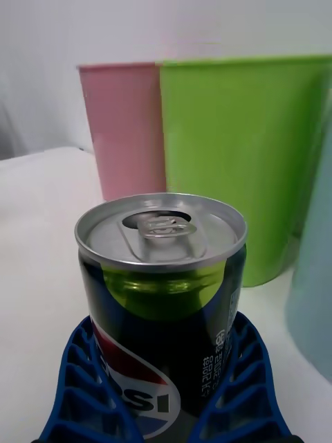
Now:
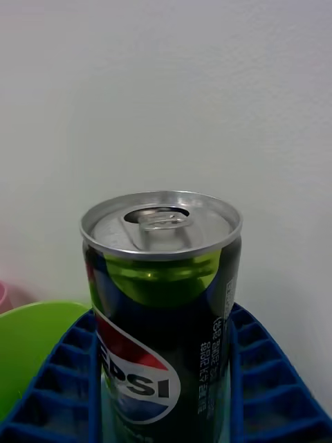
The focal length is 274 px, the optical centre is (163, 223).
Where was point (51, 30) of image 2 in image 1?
out of view
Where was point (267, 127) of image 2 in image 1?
out of view
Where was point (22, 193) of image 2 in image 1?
out of view
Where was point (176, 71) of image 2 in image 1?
out of view
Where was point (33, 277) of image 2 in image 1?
[217, 56]
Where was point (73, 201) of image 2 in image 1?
out of view
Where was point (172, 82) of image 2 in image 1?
out of view
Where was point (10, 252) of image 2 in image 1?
[199, 28]
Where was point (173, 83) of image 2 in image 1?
out of view
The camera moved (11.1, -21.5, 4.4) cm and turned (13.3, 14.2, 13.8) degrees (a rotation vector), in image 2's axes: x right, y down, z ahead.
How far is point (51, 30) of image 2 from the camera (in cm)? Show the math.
In image 1: out of view, so can't triangulate
Estimated depth ≈ 22.3 cm
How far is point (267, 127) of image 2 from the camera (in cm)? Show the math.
In image 1: out of view, so can't triangulate
Estimated depth ≈ 17.4 cm
